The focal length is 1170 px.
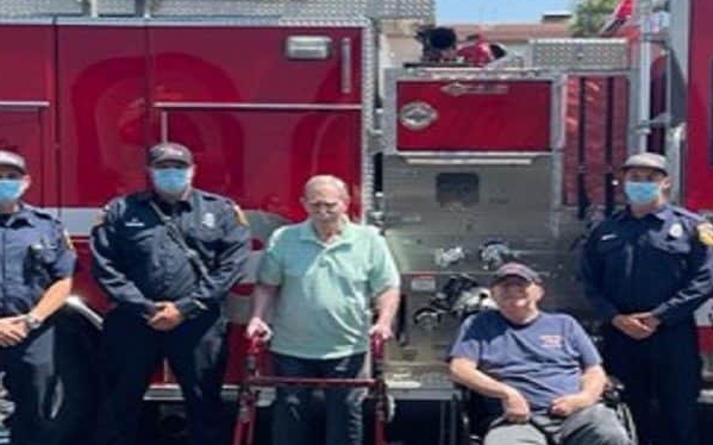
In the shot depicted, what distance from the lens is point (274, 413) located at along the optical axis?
18.9ft

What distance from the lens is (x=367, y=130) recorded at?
6.18 meters

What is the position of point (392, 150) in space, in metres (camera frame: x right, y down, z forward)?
(0.19, -0.38, 6.20)

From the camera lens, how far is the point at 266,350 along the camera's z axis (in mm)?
5969

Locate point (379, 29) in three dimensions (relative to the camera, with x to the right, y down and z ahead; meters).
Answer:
(0.12, -1.03, 6.29)

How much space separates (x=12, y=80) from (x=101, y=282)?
49.9 inches

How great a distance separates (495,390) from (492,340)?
0.96ft

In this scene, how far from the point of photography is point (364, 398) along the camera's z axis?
5.85 m

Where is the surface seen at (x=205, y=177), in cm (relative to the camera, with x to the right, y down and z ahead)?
(-80, -23, 624)

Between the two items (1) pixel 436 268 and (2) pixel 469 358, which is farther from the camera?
(1) pixel 436 268

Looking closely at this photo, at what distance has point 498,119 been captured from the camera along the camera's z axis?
6.18m

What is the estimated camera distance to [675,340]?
18.3ft

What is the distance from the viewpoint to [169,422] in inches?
284

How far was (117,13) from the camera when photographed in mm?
6462

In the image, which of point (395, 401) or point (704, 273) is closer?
point (704, 273)

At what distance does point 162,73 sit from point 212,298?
1.26 metres

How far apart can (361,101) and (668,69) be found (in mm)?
1616

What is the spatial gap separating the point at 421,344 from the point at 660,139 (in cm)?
169

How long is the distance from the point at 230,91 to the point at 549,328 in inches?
84.0

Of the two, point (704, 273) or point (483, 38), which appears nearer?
point (704, 273)

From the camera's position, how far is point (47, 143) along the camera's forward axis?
6.25m
